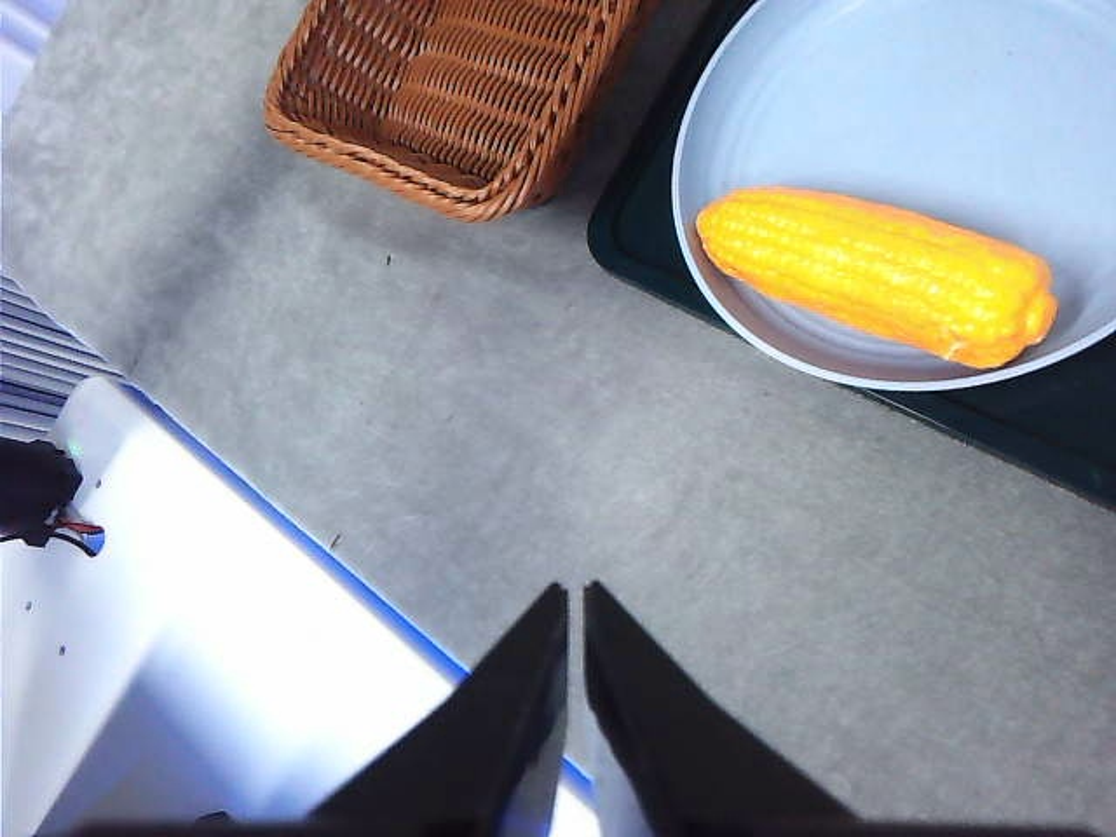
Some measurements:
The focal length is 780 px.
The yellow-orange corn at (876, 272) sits 277 millimeters from the camera.
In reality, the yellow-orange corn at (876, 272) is 45 millimeters wide.
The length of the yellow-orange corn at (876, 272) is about 135 millimeters.
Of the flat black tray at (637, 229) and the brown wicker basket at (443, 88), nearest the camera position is the flat black tray.
